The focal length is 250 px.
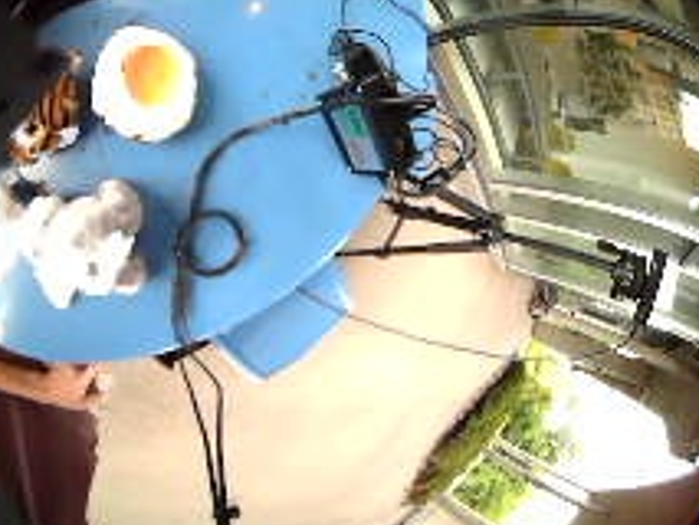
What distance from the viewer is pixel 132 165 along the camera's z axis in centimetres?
19.7

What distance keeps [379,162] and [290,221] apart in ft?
0.489

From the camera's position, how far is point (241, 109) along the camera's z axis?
0.251 metres

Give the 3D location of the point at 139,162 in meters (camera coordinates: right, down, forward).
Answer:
(-0.230, -0.107, 0.200)

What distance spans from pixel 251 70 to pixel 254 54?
2.4 cm

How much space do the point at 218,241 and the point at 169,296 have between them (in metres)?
0.099

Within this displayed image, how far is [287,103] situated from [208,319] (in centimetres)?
31.7

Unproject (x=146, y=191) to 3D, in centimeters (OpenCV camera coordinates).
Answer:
(-23.1, -7.7, 21.9)

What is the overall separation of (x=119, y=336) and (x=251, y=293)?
0.195 m

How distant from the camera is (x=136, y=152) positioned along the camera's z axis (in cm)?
19.4

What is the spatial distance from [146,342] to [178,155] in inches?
9.80

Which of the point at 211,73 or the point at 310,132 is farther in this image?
the point at 310,132

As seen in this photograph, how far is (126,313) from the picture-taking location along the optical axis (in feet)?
0.777

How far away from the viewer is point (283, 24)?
23.5 centimetres

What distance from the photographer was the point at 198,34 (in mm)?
181

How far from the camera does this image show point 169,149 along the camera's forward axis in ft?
0.712

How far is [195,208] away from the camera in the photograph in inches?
10.03

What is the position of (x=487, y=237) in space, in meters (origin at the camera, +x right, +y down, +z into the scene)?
(0.310, -0.051, 0.517)

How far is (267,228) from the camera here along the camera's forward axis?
32.7 cm
